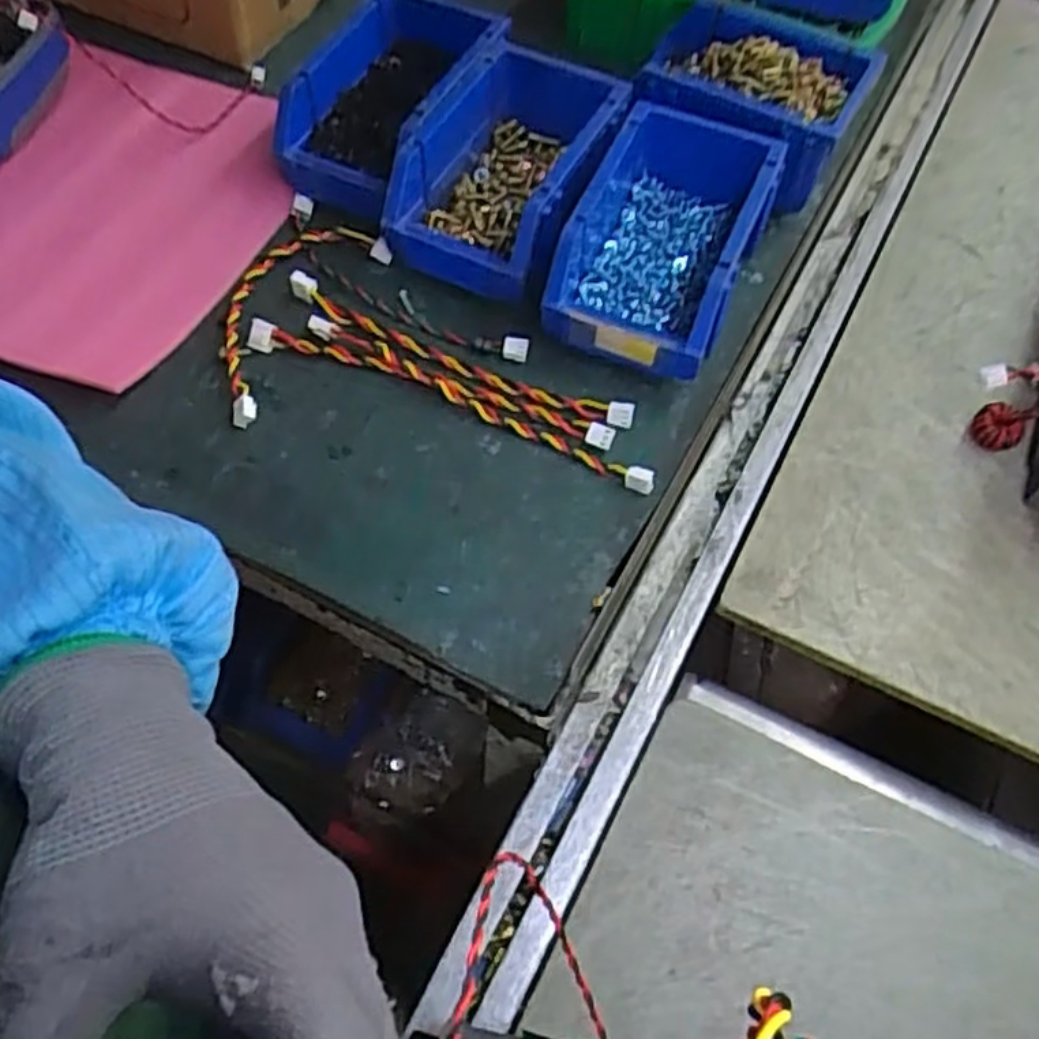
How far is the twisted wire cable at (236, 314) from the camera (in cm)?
59.0
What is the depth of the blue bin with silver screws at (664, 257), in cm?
59.2
